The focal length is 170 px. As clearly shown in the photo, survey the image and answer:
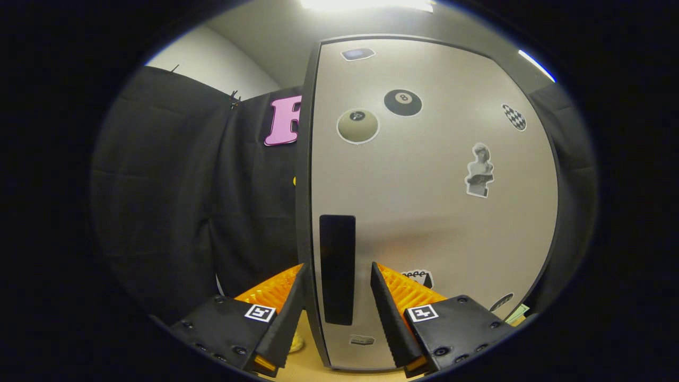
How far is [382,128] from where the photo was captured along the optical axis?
162 millimetres

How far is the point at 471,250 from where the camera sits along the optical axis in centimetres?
13.2

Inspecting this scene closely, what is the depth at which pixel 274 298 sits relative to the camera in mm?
92

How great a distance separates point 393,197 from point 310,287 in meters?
0.137

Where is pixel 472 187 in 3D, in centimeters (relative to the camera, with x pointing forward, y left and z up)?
(13.5, -13.5, 0.9)

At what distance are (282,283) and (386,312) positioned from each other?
84mm

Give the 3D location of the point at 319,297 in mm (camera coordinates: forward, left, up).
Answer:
(159, 24, -131)

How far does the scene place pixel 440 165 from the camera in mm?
146

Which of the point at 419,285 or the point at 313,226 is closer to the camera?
the point at 419,285

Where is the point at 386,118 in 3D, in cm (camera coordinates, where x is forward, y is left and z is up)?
(16.0, -5.0, 9.4)

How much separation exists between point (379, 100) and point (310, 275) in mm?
231

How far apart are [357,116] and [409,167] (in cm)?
8.5

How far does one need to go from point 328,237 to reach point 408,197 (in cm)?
9.1

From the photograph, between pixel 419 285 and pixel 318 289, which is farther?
pixel 318 289

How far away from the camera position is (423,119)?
150 mm

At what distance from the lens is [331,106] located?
0.176 meters

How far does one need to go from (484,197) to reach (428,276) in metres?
0.111

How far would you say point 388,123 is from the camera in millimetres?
160

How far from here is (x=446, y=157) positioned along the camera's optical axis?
14.4 centimetres

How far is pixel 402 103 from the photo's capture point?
15.5 cm

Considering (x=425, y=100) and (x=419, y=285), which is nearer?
(x=419, y=285)
